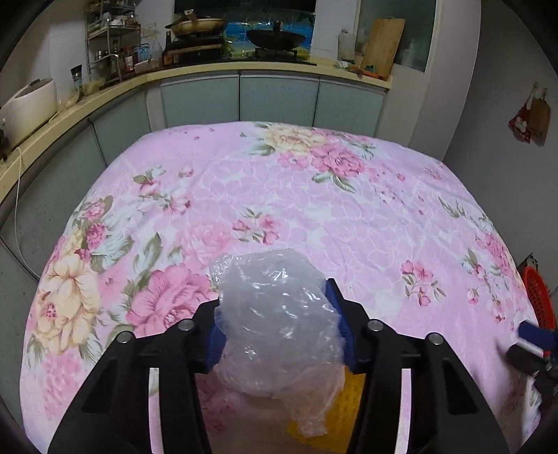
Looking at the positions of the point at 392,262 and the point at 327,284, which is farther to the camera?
the point at 392,262

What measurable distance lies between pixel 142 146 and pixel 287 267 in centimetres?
30.9

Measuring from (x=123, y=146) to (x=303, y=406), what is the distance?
34.64 inches

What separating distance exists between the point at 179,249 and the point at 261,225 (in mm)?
76

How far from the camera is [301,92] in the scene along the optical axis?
0.836 m

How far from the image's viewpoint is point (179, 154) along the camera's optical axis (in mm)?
256

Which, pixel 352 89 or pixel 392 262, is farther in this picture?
pixel 352 89

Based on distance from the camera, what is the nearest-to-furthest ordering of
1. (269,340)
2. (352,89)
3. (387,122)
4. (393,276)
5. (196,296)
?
(269,340) < (196,296) < (393,276) < (352,89) < (387,122)

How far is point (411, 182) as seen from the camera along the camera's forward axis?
0.890 feet

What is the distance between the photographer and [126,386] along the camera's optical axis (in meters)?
0.040

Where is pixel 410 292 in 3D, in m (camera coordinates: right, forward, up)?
(0.117, 0.158, -0.053)

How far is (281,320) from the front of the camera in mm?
87

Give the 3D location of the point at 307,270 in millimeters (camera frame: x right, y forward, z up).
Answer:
(15, 107, -20)

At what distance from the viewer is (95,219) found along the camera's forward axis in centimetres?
17.4

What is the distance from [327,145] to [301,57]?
4.215ft

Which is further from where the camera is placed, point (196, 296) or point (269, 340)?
point (196, 296)

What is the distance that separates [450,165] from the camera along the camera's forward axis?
5.595ft

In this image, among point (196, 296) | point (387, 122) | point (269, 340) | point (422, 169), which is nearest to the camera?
point (269, 340)

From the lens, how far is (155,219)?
0.608 feet

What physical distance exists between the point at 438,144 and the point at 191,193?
1.155 meters

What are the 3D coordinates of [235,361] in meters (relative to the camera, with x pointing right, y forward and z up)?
(-0.019, 0.083, -0.058)

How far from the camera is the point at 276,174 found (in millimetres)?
246

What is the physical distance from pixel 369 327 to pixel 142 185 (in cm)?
25.7
